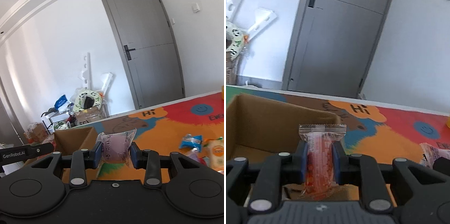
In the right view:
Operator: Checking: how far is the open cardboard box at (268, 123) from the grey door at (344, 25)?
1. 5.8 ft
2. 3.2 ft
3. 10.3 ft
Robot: 1. 5.8 ft
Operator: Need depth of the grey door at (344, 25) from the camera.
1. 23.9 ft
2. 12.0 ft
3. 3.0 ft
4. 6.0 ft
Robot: 4. 6.0 ft
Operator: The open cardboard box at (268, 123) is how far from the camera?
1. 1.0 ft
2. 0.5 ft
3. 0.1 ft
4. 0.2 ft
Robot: 1. 1.0 ft
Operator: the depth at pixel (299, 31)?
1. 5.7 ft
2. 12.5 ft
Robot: 1. 5.7 ft
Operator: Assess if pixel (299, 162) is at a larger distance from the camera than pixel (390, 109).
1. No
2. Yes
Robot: 1. No
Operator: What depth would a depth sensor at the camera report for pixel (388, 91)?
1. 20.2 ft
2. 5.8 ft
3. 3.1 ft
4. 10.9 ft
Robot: 2. 5.8 ft
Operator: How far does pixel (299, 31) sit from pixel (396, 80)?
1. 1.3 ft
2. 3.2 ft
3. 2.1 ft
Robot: 2. 3.2 ft
